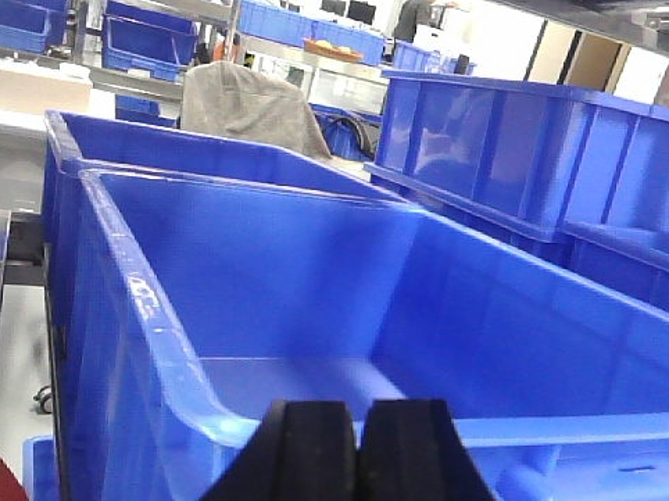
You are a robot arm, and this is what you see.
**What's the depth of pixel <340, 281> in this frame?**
Looks like 26.0 in.

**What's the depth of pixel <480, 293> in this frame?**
Looks like 22.6 in.

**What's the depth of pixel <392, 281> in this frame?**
Looks like 26.5 in.

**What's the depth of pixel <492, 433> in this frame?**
Looks like 8.9 in.

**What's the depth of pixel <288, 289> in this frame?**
Looks like 25.2 in.

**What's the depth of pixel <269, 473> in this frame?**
Looks like 3.7 in.

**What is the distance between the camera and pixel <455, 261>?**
Pixel <455, 261> sits about 24.0 in away.

